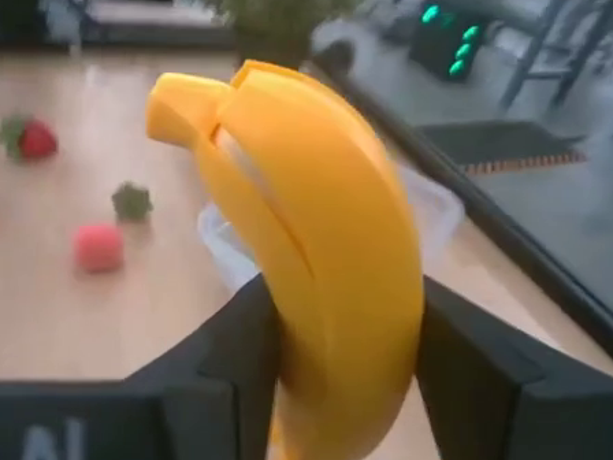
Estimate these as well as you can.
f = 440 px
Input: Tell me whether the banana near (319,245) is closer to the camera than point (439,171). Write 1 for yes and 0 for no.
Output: 1
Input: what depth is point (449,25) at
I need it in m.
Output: 3.288 m
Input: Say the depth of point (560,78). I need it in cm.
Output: 308.8 cm
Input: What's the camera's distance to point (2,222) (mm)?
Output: 297 mm
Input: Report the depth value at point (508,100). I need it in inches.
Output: 124.0 in
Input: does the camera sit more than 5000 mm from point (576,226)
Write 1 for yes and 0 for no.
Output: 0
